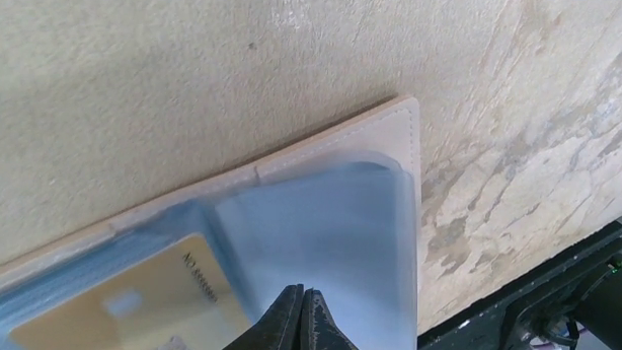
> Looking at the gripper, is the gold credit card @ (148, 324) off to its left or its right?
left
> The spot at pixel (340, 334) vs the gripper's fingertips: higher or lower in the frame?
lower
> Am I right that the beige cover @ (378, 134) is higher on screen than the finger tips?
yes
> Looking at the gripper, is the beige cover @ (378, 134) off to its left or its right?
right
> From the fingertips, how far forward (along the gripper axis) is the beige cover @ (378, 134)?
approx. 0.043 metres
